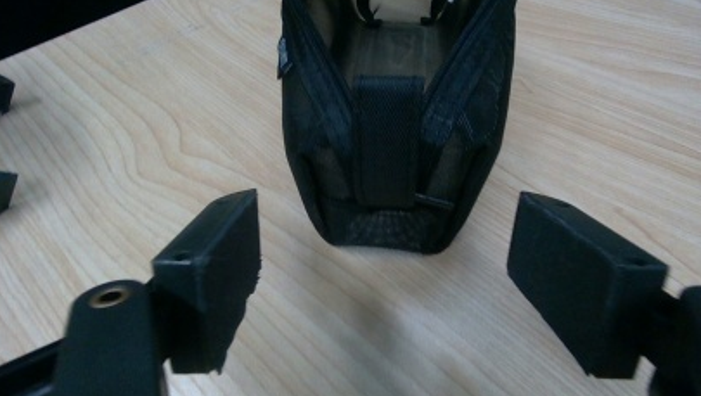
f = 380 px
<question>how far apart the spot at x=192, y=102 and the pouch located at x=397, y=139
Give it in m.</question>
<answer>Just about 0.174 m.</answer>
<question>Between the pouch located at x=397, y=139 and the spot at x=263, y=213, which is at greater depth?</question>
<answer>I'd go with the spot at x=263, y=213.</answer>
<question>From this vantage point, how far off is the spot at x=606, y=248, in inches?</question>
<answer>2.8 in.</answer>
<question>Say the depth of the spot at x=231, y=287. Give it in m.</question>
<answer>I'd say 0.078 m.</answer>
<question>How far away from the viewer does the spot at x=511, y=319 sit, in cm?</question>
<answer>About 14.0 cm from the camera.</answer>
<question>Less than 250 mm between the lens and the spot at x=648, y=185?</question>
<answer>Yep</answer>
